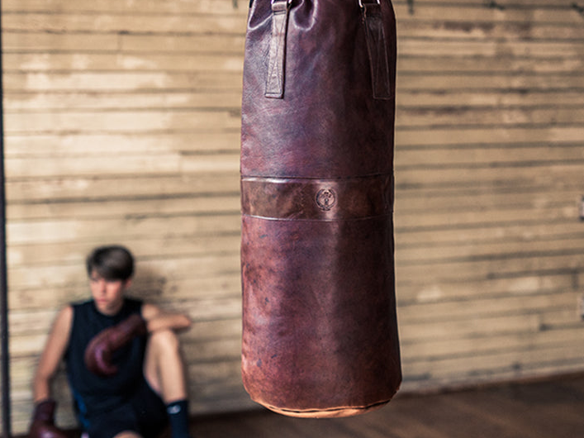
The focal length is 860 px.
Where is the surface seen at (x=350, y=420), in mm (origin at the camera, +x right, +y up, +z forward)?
(292, -1003, 4327)

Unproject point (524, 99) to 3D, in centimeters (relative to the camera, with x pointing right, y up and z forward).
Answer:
(133, 68, 493)

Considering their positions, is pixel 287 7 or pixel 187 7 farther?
pixel 187 7

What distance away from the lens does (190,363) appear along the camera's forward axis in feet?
14.6

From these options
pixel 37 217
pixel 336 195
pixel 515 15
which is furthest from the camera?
pixel 515 15

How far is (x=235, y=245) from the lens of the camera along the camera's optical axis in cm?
446

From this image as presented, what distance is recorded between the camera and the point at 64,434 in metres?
3.82

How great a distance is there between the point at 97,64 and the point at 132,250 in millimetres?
932

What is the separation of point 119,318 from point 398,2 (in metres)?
2.22

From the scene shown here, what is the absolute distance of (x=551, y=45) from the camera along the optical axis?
495 centimetres

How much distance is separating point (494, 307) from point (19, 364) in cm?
263

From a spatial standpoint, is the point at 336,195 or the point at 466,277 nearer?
the point at 336,195

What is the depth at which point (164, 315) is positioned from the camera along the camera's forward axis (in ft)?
13.5

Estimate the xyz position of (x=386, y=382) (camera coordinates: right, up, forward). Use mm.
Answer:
(215, -370, 1967)

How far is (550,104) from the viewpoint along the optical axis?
16.3 ft

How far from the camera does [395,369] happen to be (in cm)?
201

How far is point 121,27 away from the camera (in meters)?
4.16

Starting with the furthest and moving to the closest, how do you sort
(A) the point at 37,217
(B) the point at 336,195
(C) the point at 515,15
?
(C) the point at 515,15
(A) the point at 37,217
(B) the point at 336,195

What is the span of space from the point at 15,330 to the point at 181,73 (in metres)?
1.50

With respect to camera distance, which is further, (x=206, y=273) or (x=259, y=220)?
(x=206, y=273)

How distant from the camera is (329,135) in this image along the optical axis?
1.86m

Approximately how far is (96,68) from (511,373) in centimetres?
291

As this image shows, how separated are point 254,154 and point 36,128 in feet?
8.01
